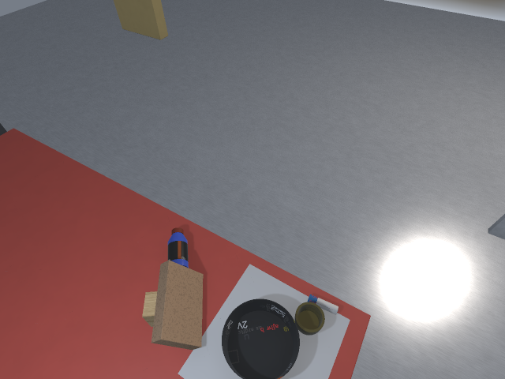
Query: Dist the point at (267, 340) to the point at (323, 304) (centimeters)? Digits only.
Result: 14.2
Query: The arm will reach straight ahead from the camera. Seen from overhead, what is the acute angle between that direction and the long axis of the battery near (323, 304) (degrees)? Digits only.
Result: 65
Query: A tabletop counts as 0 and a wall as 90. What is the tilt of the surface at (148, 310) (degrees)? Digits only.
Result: 0
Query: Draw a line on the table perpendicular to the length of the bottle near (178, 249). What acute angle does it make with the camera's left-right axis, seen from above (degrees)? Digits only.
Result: 10
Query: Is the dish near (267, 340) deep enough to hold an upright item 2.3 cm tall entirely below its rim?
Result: yes
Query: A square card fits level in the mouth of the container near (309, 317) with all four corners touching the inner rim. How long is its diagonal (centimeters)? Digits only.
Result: 5.1
